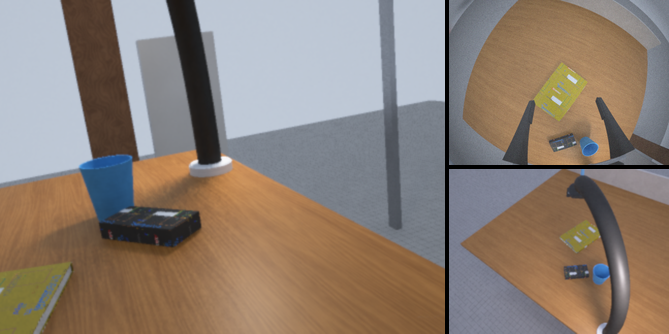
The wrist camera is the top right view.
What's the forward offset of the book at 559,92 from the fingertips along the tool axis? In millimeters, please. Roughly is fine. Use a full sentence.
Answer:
For the fingertips to be even with the book at 559,92, the arm must advance 217 millimeters.
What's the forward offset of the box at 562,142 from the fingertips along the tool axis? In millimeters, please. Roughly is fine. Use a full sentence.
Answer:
For the fingertips to be even with the box at 562,142, the arm must advance 28 millimeters.
